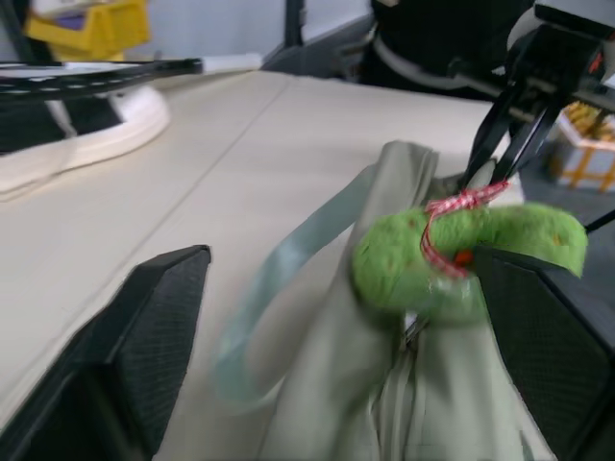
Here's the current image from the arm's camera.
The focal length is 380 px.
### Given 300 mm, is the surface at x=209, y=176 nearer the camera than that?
nope

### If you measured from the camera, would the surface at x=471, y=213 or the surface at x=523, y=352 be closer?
surface at x=523, y=352

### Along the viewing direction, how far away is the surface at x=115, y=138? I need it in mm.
470

